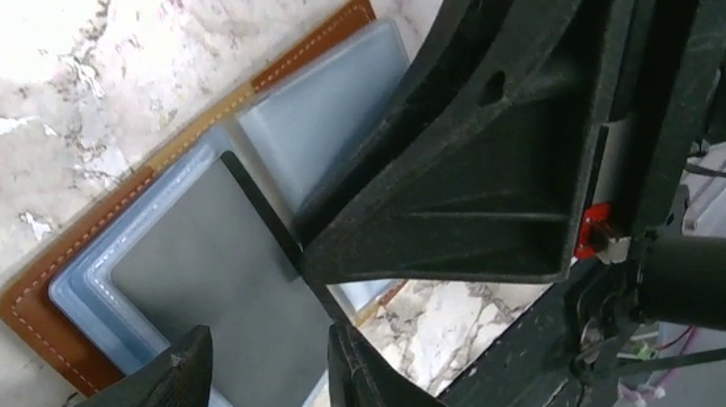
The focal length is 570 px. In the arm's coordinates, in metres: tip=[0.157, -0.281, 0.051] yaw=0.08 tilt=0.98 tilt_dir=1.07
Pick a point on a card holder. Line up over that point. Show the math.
Card holder: at (319, 109)
Where the gripper would land: (209, 318)
Gap right in the picture ≈ 0.041 m
Gap up in the picture ≈ 0.066 m
Picture right, in the arm's axes = (cos(yaw), sin(yaw)) = (cos(0.08), sin(0.08)) = (0.997, 0.080)
Picture up, in the arm's axes = (-sin(yaw), cos(yaw)) = (-0.080, 0.997)
Move = gap right × picture right + gap up × picture up = 0.041 × (0.997, 0.080) + 0.066 × (-0.080, 0.997) = (0.036, 0.069) m
Target = tip + move = (0.157, -0.281) + (0.036, 0.069) = (0.193, -0.212) m
Length of the move = √(0.036² + 0.069²) = 0.078 m
Lined up before moving (within 0.02 m)? 0.078 ≥ 0.02, so no
